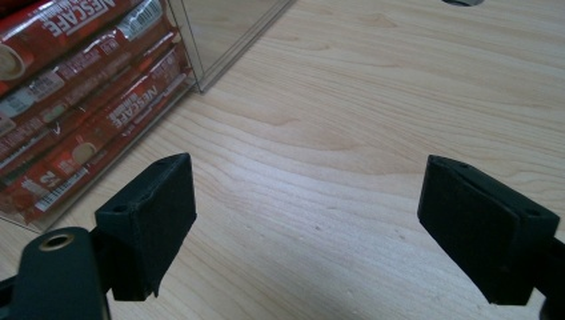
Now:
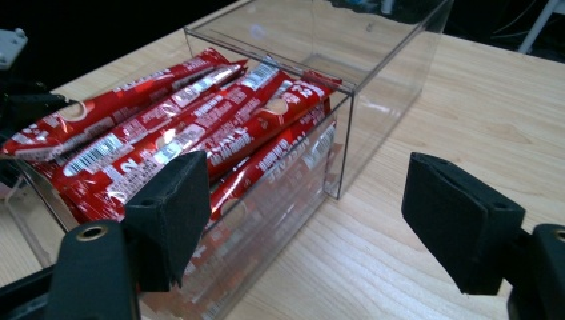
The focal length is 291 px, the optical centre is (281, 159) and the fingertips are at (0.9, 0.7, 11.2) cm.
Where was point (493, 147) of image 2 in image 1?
[361, 33]
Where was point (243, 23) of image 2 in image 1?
out of view
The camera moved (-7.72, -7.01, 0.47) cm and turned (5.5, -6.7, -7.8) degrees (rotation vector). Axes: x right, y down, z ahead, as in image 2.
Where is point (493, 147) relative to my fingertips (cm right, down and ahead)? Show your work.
Same point in image 1: (361, 33)
Lens distortion: small
Without the rotation = (361, 33) rotated by (-5.5, 6.7, 7.8) degrees = (410, 75)
Parallax in x = 410 - 493 = -83 px
Pixels from centre = 410 - 281 = 129 px
Depth = (focal length * move right - pixels from centre * move ahead) / parallax = (291 * (-7.72) - 129 * 0.47) / (-83) = (-2246.52 - 60.63) / (-83) = -2307.15 / (-83) = 27.8 cm
Right of the camera ≈ 20.5 cm
Down from the camera ≈ -1.2 cm
From the fingertips = (right, down, depth) - fingertips = (20.5, -1.2, 27.8) - (0.9, 0.7, 11.2) = (19.6, -1.9, 16.6) cm
Would the fingertips close on that exact spot? no
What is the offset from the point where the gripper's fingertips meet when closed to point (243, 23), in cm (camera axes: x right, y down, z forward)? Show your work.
Same point in image 1: out of view, so can't triangulate
Estimated depth ≈ 27.8 cm
Right of the camera = (x - centre x) * depth / focal length = (243 - 281) * 27.8 / 291 = -3.6 cm
Down from the camera = (y - centre y) * depth / focal length = (23 - 159) * 27.8 / 291 = -13.0 cm
From the fingertips = (right, down, depth) - fingertips = (-3.6, -13.0, 27.8) - (0.9, 0.7, 11.2) = (-4.5, -13.7, 16.6) cm
Would the fingertips close on that exact spot? no
